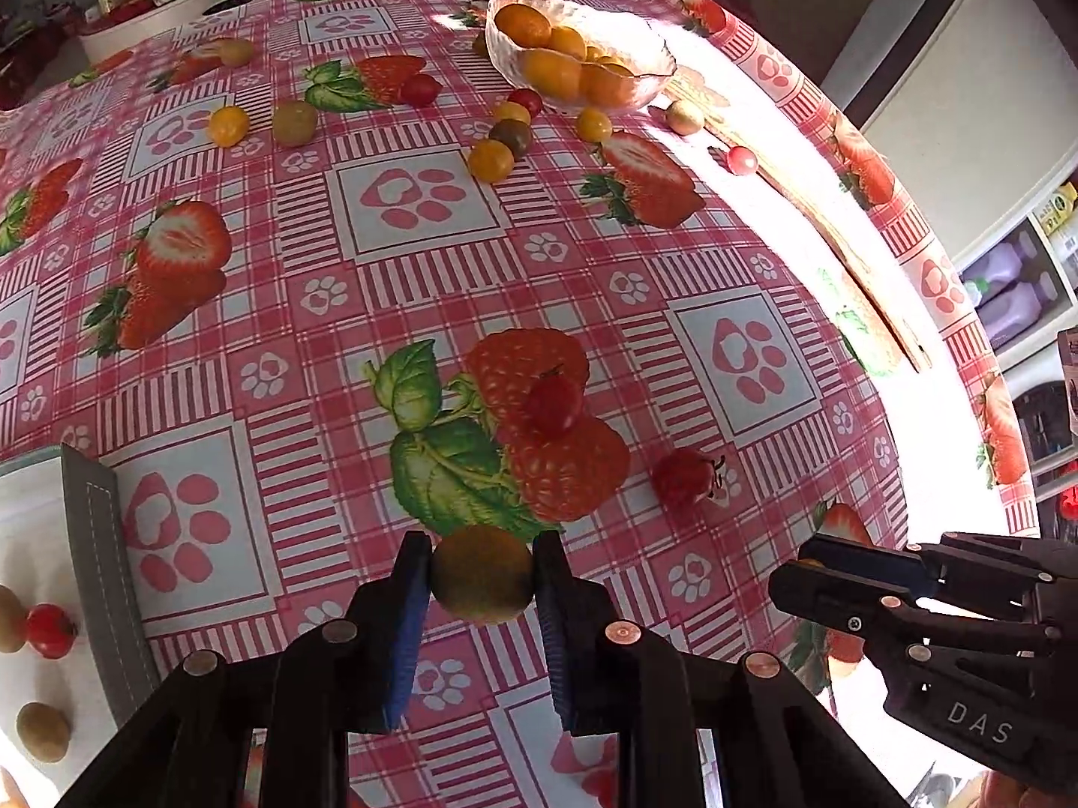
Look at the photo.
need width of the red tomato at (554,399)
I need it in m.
Maybe 0.020 m.
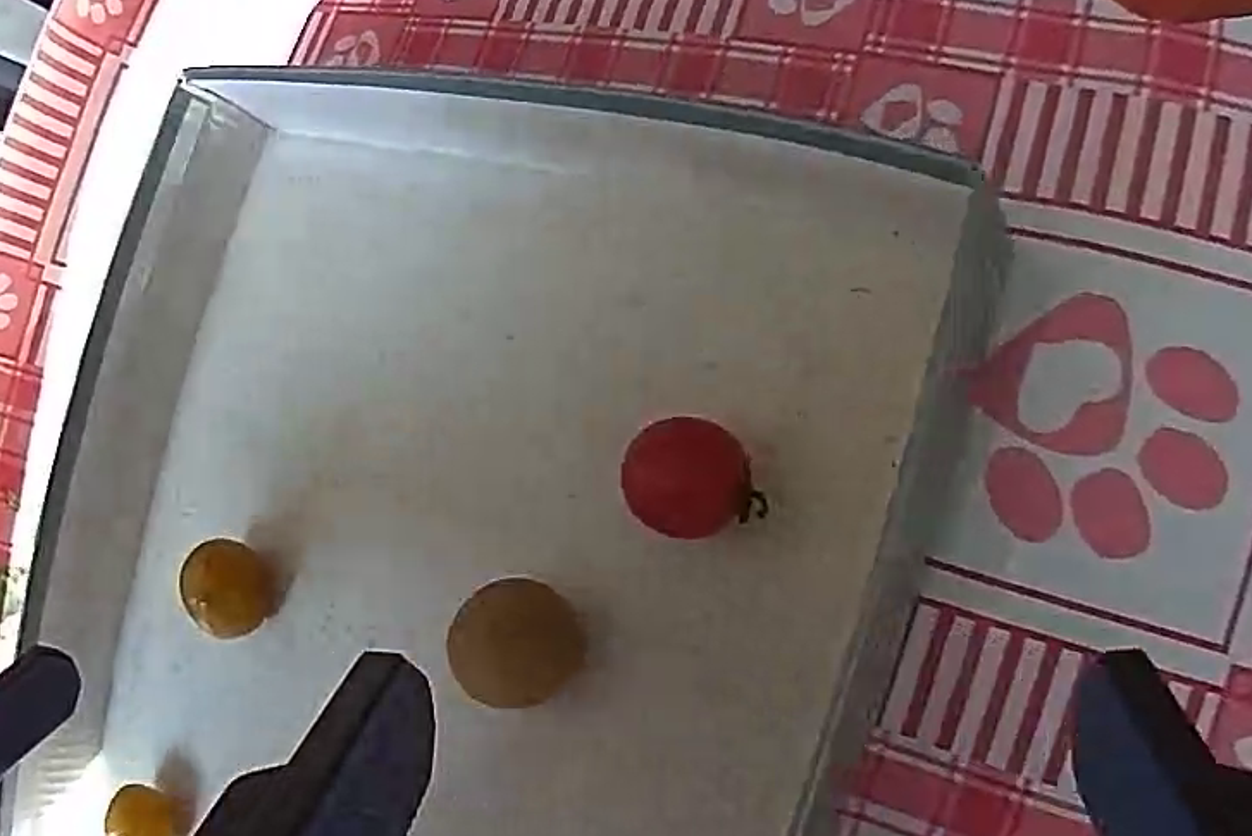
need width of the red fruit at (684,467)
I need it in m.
Maybe 0.023 m.
